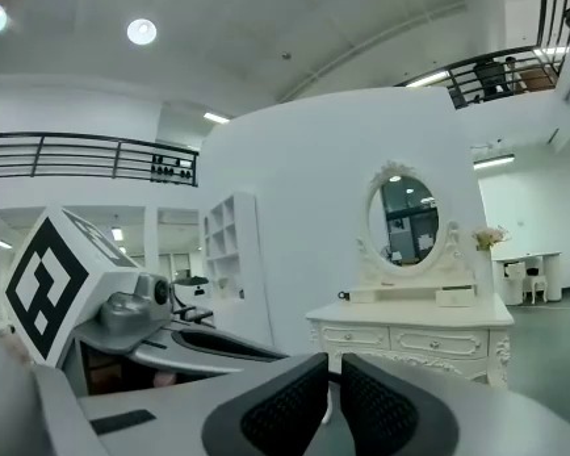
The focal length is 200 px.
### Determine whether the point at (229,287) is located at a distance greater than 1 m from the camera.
Yes.

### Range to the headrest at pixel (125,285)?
I can't find the headrest in this picture.

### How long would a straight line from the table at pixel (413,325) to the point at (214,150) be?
3.52 m.

